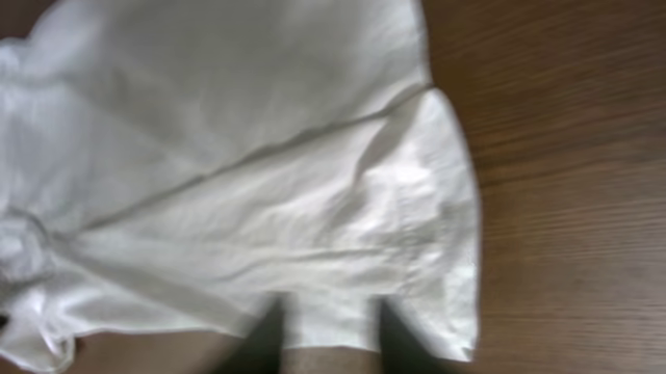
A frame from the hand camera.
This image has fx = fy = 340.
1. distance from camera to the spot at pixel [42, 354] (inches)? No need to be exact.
~16 in.
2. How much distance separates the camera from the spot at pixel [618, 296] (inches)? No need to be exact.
~6 in.
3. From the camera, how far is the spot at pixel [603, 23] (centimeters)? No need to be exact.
~14 cm.
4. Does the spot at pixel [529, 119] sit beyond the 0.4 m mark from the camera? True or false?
False.
